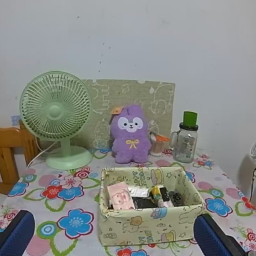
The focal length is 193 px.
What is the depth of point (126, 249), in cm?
34.6
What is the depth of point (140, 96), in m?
0.727
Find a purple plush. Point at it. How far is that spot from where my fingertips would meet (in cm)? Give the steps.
Where the fingertips would meet: pixel (112, 206), depth ≈ 13.1 cm
Purple plush: pixel (131, 136), depth ≈ 66.6 cm
Forward = object depth - fingertip depth = 66.6 - 13.1 = 53.5 cm
Right of the fingertips ≈ 6.4 cm
Down from the fingertips ≈ -10.7 cm
Distance = sqrt(forward^2 + right^2 + down^2) = sqrt(53.5^2 + 6.4^2 + (-10.7)^2) = 54.9 cm
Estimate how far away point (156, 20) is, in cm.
59.1
